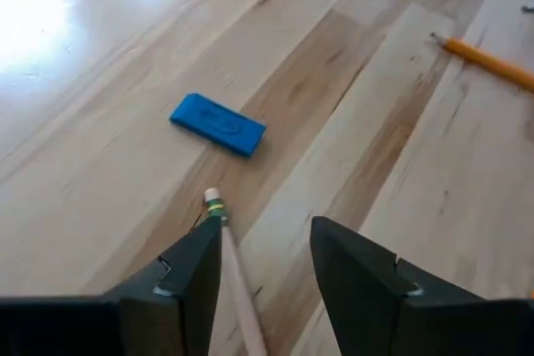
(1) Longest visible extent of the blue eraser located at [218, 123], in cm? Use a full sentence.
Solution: In the real world, the longest dimension of the blue eraser located at [218, 123] is about 5.0cm.
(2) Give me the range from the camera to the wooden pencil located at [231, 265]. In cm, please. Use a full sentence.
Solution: The wooden pencil located at [231, 265] has a depth from the camera of 15.5cm.
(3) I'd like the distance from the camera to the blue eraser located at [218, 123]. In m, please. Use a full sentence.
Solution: Relative to the camera, the blue eraser located at [218, 123] sits at a depth of 0.181m.
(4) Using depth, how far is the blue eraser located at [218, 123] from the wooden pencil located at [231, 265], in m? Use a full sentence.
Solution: The distance of the blue eraser located at [218, 123] from the wooden pencil located at [231, 265] is about 0.076m.
